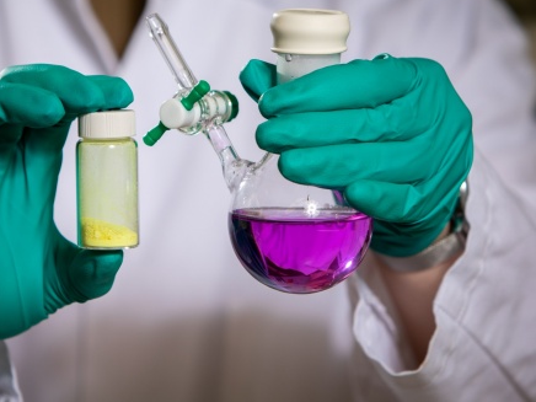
Operator: Can you tell whether the glass vial at pixel (x=107, y=181) is broader than 4 centimetres? Answer yes or no.
Robot: No.
Operator: how long is the white plastic cap at pixel (x=310, y=31)
Give it in centimetres. Roughly is fine. Spell it out.
Robot: Three centimetres.
Operator: Let me know the depth of the glass vial at pixel (x=107, y=181). Give it in centimetres. Roughly is fine. Spell it out.
Robot: Sixty centimetres.
